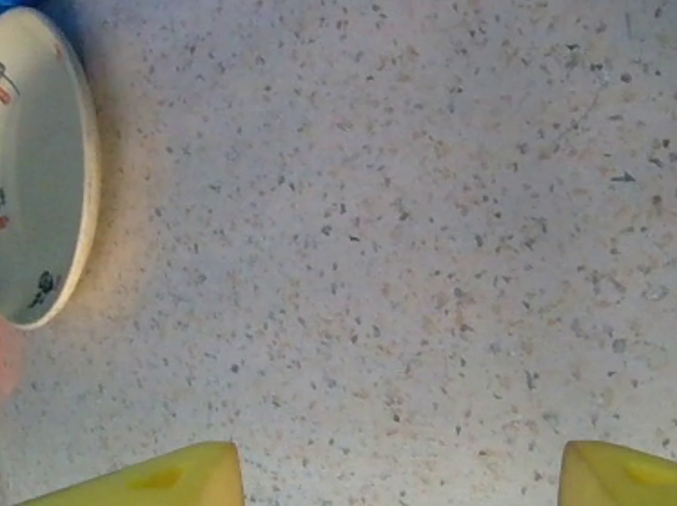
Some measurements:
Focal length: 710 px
Suppose a robot drags the cream plate near [26, 136] a little to the left. Relative to the image, is that away from the centre or toward the centre?
Answer:
Away from the centre
Suppose the image is mirrored so that its top and bottom trade places. Is the cream plate near [26, 136] then on the right or left side?
Answer:
Left
